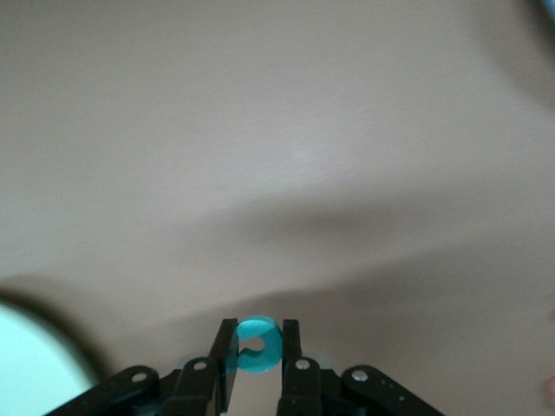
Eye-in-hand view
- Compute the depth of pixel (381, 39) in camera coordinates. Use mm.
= 198
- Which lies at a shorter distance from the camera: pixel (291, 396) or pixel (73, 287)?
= pixel (291, 396)
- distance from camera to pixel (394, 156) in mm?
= 202
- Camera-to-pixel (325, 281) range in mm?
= 209
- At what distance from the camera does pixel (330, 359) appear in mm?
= 212
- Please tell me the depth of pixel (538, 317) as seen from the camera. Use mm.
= 203
